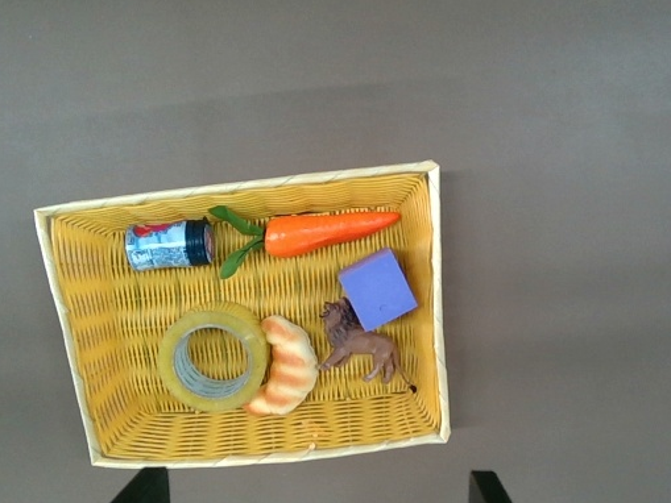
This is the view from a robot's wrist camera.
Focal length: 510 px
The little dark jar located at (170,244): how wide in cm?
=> ~4.4cm
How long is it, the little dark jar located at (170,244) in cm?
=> ~8.6cm
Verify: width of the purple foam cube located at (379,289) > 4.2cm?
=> yes
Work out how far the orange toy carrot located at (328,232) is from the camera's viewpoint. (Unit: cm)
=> ~52.5cm
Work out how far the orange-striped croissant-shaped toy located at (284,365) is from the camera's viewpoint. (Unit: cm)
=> ~55.0cm
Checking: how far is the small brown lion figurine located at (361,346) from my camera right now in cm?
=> ~54.8cm
